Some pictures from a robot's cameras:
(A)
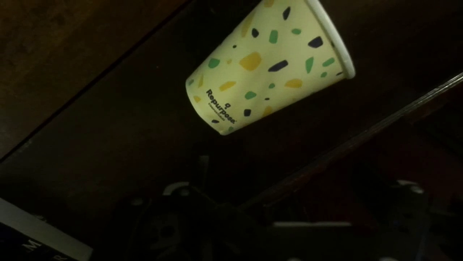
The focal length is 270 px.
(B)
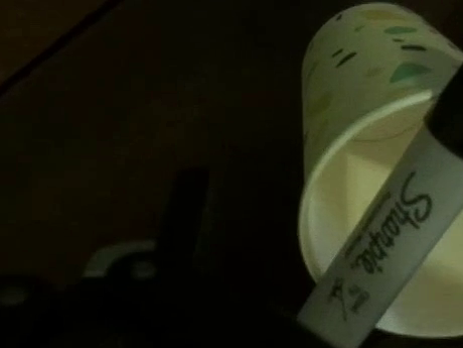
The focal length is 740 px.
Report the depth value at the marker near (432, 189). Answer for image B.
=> 0.189 metres
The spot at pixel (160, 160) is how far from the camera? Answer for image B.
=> 0.331 metres
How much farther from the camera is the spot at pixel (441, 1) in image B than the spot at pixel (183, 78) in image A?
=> 0.042 metres
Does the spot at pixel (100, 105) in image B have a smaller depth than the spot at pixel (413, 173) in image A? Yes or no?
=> No
